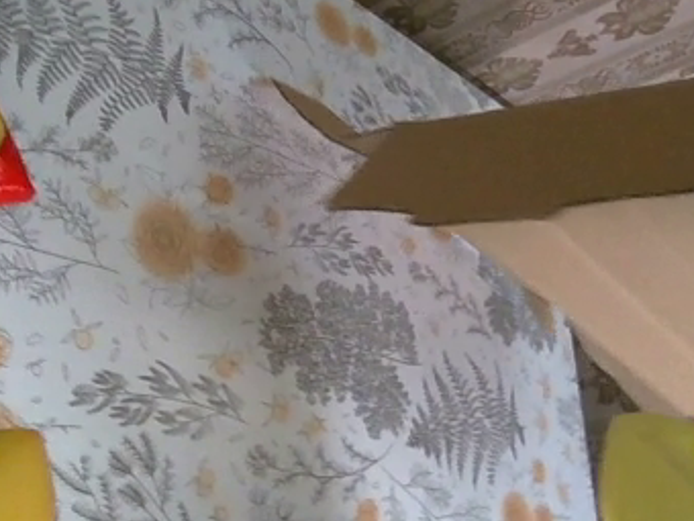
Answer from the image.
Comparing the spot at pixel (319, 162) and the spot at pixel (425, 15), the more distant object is the spot at pixel (425, 15).
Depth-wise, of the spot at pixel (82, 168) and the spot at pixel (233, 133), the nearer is the spot at pixel (82, 168).
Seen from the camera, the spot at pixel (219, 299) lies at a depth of 0.461 metres.
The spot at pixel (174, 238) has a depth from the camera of 0.446 metres.
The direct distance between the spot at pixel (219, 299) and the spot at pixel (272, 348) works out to 0.047 metres.
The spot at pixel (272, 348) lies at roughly 0.483 metres from the camera.
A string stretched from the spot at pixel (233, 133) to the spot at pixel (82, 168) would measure 0.119 metres.
